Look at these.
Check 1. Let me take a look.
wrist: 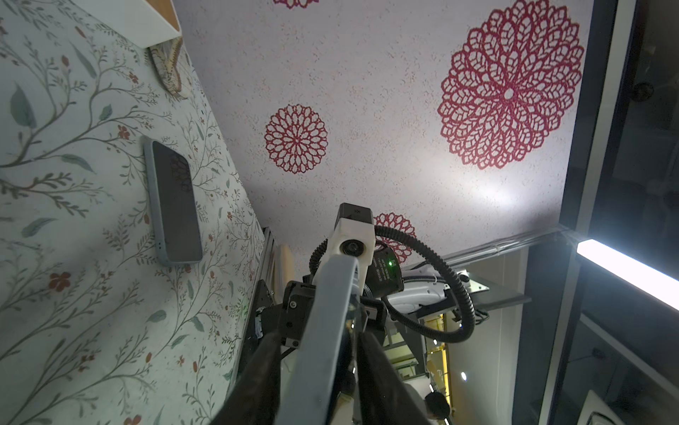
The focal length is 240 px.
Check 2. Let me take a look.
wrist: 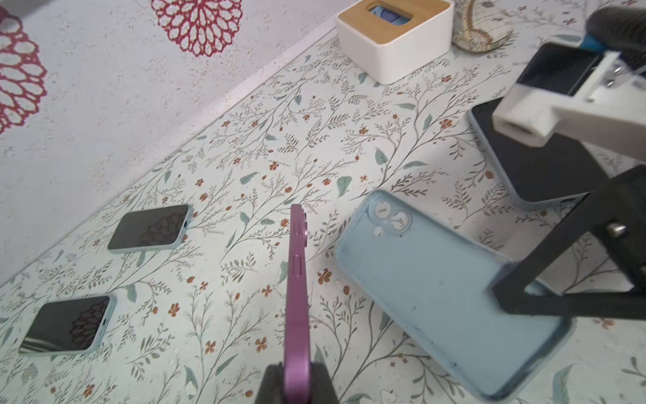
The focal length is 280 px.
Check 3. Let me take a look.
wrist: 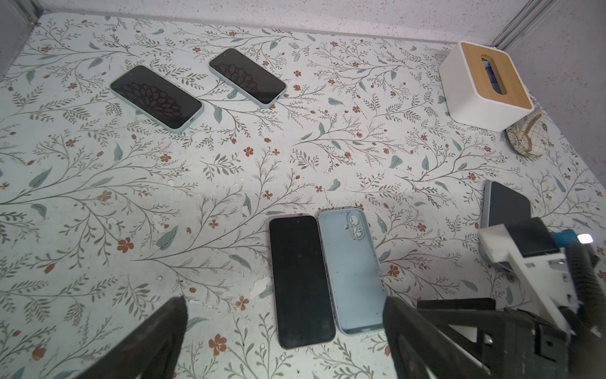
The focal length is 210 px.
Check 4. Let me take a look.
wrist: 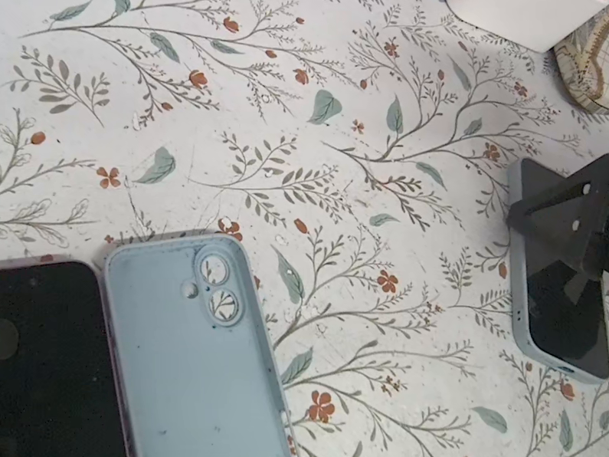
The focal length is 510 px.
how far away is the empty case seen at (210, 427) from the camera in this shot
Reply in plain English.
Roughly 22.9cm from the viewpoint.
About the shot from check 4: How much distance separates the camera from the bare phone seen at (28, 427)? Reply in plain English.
Depth: 18.4cm.
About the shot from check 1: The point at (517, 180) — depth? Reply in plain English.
Maybe 74.7cm.
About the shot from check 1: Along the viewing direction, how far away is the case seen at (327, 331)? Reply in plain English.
Around 7.9cm.
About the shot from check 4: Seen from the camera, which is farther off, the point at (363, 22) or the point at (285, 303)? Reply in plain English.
The point at (363, 22).
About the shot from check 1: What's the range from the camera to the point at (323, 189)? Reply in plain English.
Close to 71.0cm.
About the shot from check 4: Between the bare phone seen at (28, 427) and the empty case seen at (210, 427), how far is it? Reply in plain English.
Around 7.9cm.
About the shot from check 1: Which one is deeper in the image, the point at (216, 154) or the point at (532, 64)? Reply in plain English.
The point at (532, 64) is the farther one.
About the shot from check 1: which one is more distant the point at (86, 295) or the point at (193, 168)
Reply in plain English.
the point at (193, 168)
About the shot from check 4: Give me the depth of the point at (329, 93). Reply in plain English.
About 36.1cm.
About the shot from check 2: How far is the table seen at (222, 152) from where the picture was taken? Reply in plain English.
Maybe 50.7cm.
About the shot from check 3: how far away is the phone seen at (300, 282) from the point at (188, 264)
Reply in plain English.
My estimate is 14.4cm.
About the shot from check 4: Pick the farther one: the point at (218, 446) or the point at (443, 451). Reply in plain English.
That's the point at (443, 451).
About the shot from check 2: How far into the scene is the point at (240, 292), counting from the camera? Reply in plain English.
Roughly 32.4cm.
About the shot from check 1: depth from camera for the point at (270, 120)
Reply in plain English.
62.4cm, roughly.
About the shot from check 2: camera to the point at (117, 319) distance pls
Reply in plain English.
Estimated at 34.9cm.
